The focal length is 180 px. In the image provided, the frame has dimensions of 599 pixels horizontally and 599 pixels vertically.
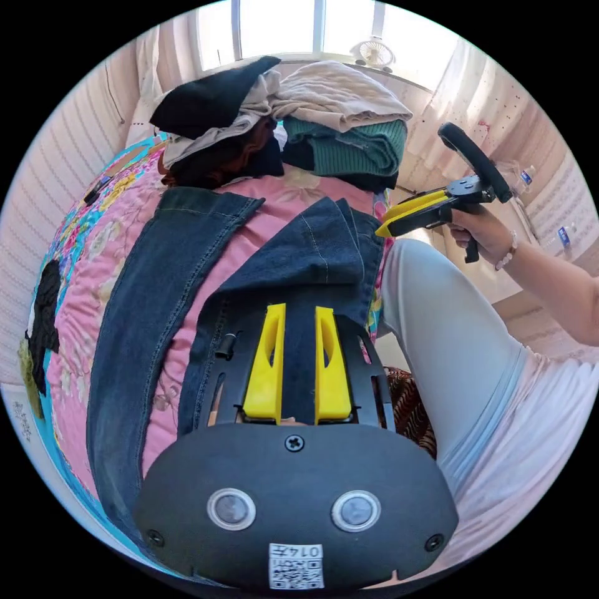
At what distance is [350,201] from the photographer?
1.328 feet

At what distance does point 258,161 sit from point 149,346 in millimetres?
515

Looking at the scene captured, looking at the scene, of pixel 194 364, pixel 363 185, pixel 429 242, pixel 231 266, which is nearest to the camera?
pixel 194 364

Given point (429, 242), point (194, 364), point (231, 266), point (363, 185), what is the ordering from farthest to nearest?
point (429, 242), point (363, 185), point (231, 266), point (194, 364)

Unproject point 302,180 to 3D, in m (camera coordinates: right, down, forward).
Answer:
(-0.001, -0.338, 0.406)

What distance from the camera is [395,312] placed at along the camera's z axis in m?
0.364

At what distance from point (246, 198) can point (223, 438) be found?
433 millimetres

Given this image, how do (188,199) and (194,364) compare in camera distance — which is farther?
(188,199)

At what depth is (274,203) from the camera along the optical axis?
37.2 centimetres

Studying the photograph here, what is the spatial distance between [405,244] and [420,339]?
0.767ft

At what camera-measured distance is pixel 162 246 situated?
1.030 feet

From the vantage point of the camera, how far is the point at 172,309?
282 mm

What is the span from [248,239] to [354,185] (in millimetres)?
345

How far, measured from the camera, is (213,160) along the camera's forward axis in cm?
32.3

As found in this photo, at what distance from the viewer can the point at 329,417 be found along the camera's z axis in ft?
0.202

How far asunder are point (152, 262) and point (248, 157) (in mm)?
355

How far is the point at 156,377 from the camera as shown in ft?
0.818

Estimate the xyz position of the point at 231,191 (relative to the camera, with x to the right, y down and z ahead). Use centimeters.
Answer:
(-19.0, -30.3, 38.6)

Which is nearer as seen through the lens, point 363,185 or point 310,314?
point 310,314

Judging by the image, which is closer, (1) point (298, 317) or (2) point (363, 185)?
(1) point (298, 317)

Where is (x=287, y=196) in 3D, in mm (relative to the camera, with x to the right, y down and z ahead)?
(-36, -267, 384)

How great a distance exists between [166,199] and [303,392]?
580mm

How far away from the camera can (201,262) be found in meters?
0.304
